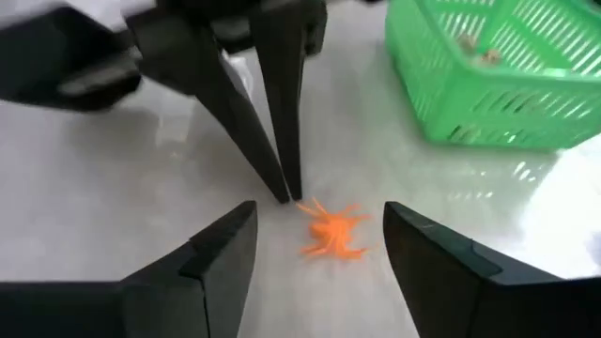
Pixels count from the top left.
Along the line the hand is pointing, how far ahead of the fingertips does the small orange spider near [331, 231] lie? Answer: around 20 millimeters
